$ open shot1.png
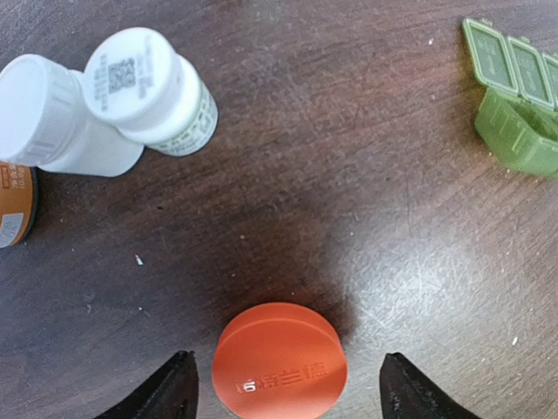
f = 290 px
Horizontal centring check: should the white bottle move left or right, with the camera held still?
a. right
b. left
a.
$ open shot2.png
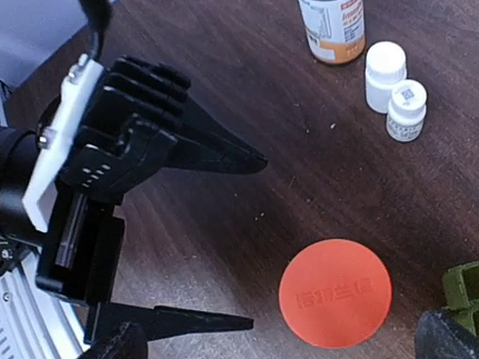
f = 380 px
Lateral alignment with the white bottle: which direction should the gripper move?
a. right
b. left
a.
